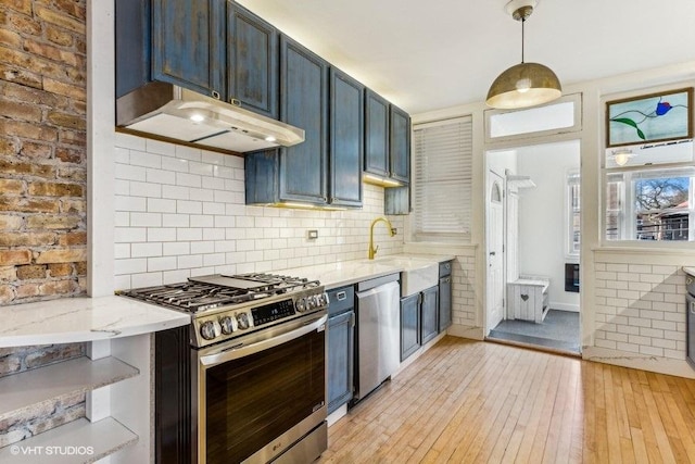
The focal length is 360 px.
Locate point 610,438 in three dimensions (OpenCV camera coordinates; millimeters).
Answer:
(1640, 1285, 2256)

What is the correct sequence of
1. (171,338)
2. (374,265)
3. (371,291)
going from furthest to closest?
(374,265) > (371,291) > (171,338)

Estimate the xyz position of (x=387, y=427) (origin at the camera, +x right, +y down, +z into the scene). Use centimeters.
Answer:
(26, 129, 238)

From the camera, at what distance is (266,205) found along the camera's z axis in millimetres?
2711

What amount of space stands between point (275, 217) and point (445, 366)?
209 cm

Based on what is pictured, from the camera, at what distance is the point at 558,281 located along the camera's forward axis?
572 centimetres

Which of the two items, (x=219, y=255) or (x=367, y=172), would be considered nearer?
(x=219, y=255)

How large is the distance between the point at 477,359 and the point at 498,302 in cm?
152

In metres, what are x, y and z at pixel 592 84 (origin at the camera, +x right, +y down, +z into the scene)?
(2.36, -1.43, 3.50)

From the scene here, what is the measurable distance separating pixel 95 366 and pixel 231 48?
174cm

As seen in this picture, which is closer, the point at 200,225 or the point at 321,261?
the point at 200,225

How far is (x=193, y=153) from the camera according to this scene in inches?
88.7

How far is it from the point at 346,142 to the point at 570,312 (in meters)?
4.66

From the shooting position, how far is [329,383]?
230cm

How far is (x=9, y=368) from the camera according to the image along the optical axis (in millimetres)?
1509

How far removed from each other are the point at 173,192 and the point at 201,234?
0.31 metres

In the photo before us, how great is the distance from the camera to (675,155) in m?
3.29

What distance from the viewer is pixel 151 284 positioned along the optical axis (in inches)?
79.5

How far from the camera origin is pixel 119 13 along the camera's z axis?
1.79 meters

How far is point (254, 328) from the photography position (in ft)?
5.44

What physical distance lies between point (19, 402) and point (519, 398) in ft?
9.77

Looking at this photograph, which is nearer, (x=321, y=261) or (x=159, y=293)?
(x=159, y=293)

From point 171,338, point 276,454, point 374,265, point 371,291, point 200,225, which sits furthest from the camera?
point 374,265
